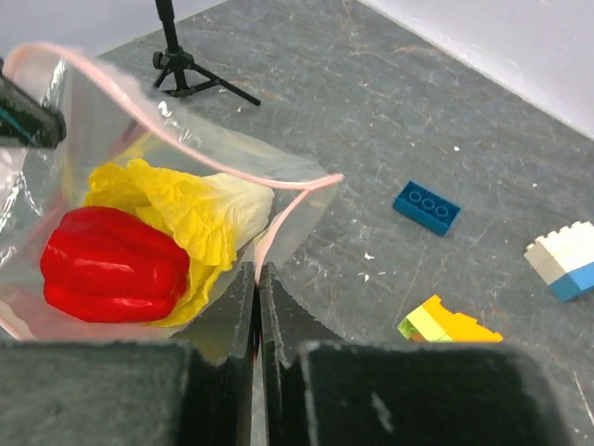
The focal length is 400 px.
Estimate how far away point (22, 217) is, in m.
0.179
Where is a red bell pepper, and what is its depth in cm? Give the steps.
Location: (114, 265)
Endpoints: (88, 322), (139, 220)
Apparent size = √((139 − 88)² + (322 − 220)²) = 114 px
Physical size ≈ 5.2 cm
Distance = focal length × physical size ÷ apparent size = 400 × 5.2 ÷ 114 = 18.2 cm
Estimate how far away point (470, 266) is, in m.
0.420
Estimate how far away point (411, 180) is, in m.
0.450
